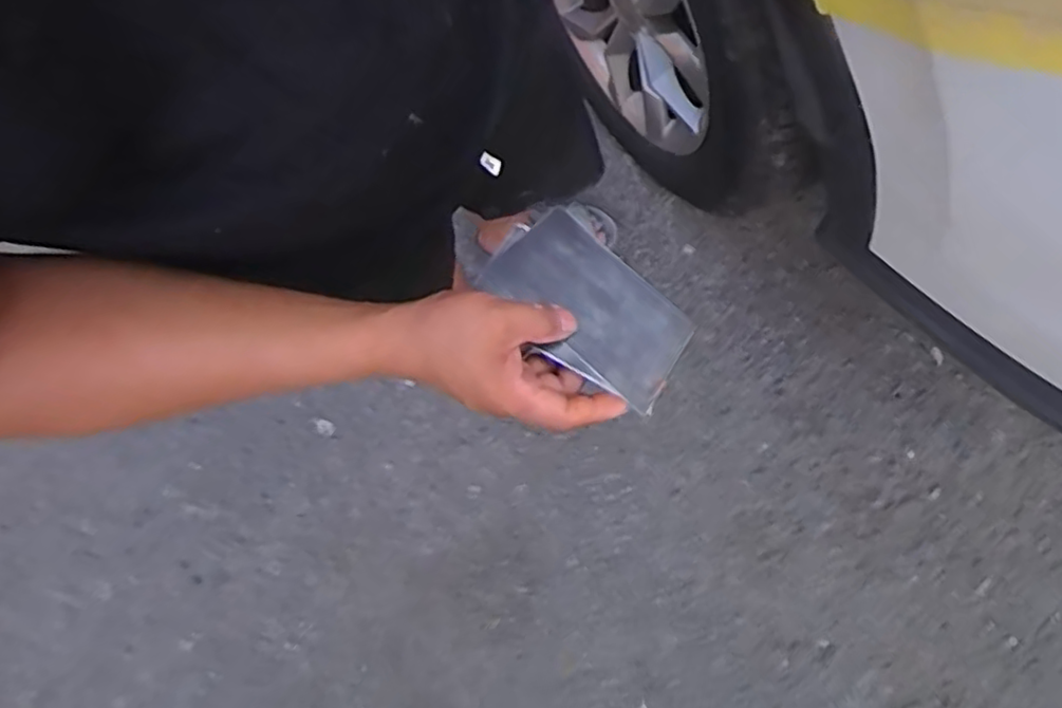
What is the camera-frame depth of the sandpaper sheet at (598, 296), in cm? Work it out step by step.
Opposite edges: (509, 236), (664, 387)
Actual size parallel to the image plane ≈ 14.5 cm
Size in the image = √((664 − 509)² + (387 − 236)²) = 216 px
Focal length ≈ 700 px
Distance from the camera = focal length × actual size / size in the image = 700 × 14.5 / 216 = 47.0 cm
